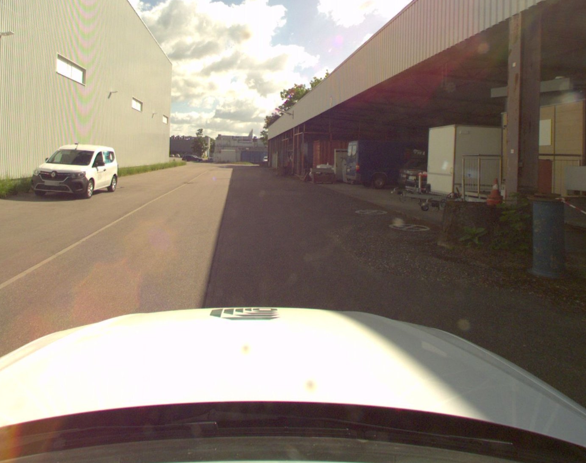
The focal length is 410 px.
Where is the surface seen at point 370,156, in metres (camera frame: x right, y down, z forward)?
(3.54, -3.52, 19.80)

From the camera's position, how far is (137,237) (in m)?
7.66

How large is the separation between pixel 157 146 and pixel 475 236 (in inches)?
1815

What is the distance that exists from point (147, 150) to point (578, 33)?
3861 centimetres

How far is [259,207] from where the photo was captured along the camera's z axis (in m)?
12.3

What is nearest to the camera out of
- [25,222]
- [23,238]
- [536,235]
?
[536,235]

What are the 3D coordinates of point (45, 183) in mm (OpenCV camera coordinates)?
(-7830, -1418, 12040)

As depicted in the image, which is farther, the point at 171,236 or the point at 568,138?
the point at 568,138

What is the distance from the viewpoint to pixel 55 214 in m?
9.80

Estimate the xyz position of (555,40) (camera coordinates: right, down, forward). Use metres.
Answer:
(7.94, -5.80, 12.94)

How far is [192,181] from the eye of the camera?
2530cm

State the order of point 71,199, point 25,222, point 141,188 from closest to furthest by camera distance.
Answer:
point 25,222 < point 71,199 < point 141,188

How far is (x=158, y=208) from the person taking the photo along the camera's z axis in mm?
11791

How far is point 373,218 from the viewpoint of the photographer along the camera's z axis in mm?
10669

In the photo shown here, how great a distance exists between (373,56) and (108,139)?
22526 mm

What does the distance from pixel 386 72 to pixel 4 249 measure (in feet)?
36.1

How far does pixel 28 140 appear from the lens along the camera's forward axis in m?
17.2

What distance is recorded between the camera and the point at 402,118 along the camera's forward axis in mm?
33664

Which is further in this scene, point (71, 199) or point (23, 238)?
point (71, 199)

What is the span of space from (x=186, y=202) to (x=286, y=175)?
1909 centimetres

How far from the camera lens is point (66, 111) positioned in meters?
20.9

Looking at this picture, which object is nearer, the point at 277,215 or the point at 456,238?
the point at 456,238

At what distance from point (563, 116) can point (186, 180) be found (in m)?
21.3
